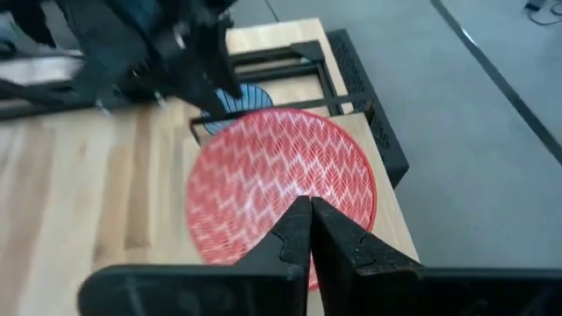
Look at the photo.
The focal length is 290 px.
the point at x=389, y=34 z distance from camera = 197.7 centimeters.
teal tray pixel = Not in frame.
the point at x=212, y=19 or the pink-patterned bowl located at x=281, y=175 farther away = The point at x=212, y=19.
